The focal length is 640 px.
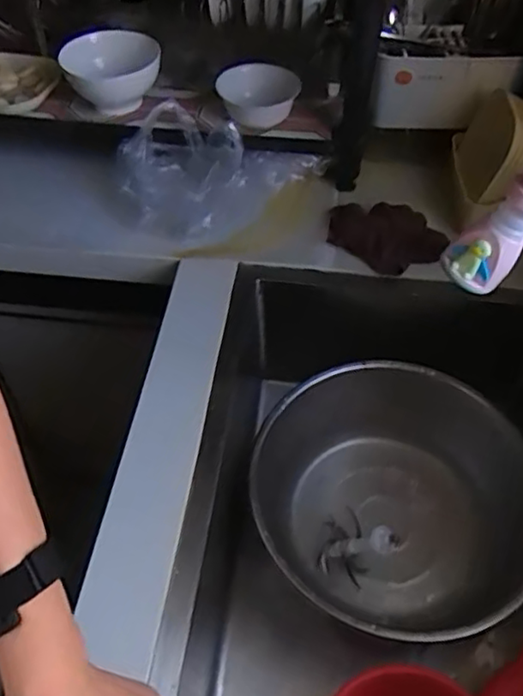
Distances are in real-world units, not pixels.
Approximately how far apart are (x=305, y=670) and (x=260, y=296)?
415mm

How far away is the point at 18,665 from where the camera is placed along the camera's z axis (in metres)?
0.358

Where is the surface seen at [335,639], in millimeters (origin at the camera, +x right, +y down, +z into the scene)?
(82, 322, 734)

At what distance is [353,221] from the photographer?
789 millimetres

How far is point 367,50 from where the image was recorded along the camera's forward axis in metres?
0.788

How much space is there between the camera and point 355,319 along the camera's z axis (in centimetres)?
78.8

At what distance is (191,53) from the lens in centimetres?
90.4

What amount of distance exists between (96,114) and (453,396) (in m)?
0.584

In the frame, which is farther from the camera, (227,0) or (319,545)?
(227,0)

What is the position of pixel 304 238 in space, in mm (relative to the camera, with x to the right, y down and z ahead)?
(55, -140, 802)

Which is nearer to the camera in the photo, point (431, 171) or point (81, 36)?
point (81, 36)

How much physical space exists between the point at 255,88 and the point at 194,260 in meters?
0.244

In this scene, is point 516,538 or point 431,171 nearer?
point 516,538

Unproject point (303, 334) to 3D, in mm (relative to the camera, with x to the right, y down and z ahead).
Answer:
(54, -20, 831)

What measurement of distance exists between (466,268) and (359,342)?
34.0cm

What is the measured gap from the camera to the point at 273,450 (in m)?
0.827

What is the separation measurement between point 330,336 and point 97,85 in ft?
1.387

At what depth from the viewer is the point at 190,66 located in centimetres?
91.9

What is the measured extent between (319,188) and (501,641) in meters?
0.574

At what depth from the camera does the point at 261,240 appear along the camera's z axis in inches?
31.33

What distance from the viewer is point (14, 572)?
0.360 meters
